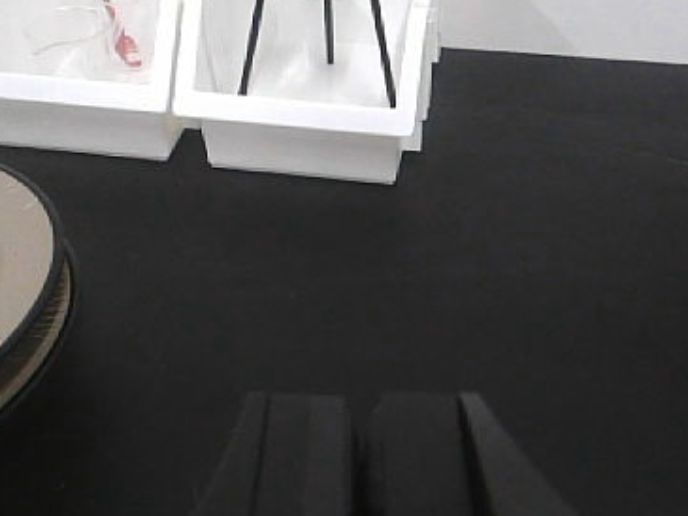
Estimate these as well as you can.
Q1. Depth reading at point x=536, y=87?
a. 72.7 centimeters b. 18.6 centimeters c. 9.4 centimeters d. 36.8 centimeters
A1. a.

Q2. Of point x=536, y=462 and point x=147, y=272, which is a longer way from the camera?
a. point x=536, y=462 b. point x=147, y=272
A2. b.

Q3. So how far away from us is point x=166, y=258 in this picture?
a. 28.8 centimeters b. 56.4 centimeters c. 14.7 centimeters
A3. b.

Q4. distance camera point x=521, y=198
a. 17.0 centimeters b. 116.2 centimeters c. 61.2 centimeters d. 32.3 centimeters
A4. c.

